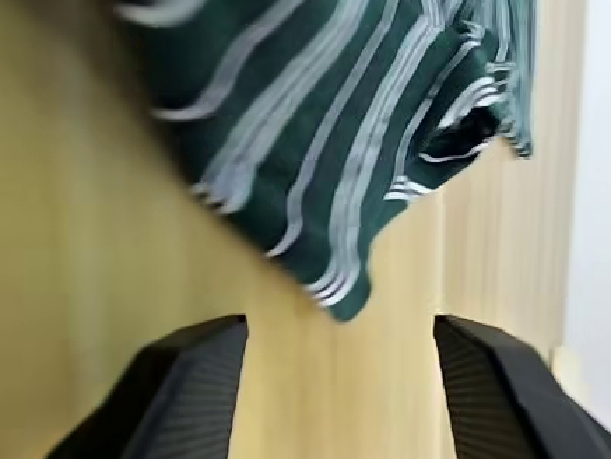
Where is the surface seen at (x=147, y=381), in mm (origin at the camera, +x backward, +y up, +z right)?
(-63, -23, -25)

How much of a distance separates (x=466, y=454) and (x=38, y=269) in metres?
0.09

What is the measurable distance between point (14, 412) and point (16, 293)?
23 mm

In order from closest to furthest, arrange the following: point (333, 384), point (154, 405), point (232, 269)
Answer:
point (154, 405) → point (232, 269) → point (333, 384)

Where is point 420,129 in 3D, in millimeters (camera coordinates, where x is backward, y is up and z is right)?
(-179, 39, 46)

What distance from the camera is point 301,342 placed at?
142 mm

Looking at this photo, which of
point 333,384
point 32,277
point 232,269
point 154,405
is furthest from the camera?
point 333,384

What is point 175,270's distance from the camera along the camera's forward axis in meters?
0.10

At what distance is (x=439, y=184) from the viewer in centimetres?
19.9

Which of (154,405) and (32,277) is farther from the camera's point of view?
(32,277)

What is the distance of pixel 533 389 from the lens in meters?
0.06

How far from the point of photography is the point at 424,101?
0.18m

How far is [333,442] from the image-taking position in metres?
0.16

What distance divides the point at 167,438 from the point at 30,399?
4.2 centimetres

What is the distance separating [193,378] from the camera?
0.07m

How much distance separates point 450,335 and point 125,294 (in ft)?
0.24

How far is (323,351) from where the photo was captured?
0.15 m

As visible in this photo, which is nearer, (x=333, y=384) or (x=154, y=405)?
(x=154, y=405)

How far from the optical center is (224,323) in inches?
3.33

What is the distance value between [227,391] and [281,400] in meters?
0.06

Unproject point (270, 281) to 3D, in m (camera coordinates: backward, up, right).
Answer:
(-0.129, -0.016, -0.011)

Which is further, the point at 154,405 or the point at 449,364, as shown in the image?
the point at 449,364

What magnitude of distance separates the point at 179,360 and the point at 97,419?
1.4 cm
